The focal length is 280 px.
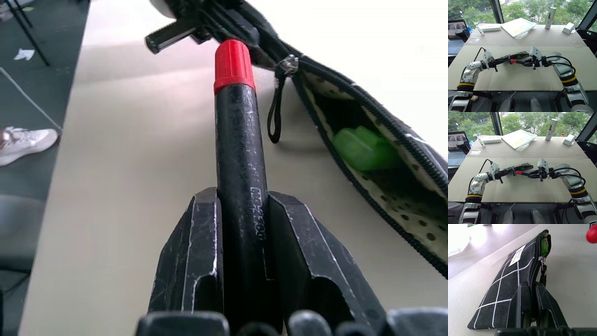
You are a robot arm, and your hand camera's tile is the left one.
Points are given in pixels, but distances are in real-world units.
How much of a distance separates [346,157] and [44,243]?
21.4cm

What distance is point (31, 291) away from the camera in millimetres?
172

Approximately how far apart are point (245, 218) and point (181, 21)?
165 mm

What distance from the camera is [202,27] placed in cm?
19.9

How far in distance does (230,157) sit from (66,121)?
22.7cm

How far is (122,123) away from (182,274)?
0.224 m

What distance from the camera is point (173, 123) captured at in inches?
9.86

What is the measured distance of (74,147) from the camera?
24.1 cm

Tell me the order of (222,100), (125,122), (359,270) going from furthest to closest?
(125,122), (222,100), (359,270)

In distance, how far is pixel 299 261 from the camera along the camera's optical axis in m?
0.060

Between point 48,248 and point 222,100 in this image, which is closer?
point 222,100

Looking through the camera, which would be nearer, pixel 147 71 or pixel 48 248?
pixel 48 248

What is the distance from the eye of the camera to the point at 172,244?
65 millimetres

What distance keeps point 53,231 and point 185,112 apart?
0.145 metres

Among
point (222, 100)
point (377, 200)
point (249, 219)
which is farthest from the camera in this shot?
point (377, 200)

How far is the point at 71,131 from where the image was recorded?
0.252 metres

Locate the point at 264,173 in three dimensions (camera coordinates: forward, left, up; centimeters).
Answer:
(9.4, -1.5, -0.2)

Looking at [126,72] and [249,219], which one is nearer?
[249,219]

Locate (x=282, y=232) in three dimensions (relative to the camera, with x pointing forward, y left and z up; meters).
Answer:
(0.071, -0.016, -0.017)

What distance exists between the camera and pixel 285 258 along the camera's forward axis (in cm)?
6.6

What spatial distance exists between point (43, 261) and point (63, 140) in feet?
0.363

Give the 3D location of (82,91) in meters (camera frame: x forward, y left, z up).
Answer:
(0.285, 0.144, 0.079)

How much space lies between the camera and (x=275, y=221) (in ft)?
0.253
